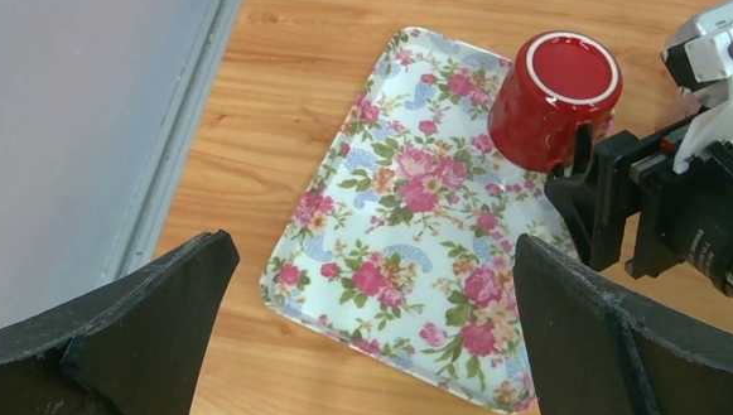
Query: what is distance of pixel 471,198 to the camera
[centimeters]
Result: 44.9
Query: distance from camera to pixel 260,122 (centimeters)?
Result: 48.1
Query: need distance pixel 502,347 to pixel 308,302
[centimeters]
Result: 14.6
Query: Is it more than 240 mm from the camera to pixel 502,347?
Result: yes
